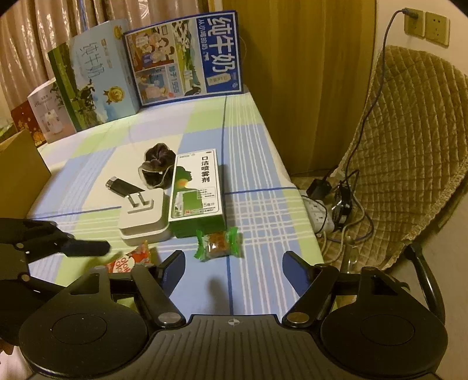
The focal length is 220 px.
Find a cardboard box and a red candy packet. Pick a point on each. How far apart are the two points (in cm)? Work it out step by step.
Cardboard box: pixel (195, 202), depth ≈ 22.6 cm
Red candy packet: pixel (140, 255), depth ≈ 20.0 cm
Gap in the image plane ≈ 7.5 cm
Depth gap = 22.6 − 20.0 = 2.6 cm
Distance = √(gap in the image plane² + depth gap²) = √(7.5² + 2.6²) = 7.9 cm
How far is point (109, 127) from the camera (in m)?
0.48
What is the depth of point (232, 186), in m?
0.28
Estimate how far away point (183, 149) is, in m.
0.35
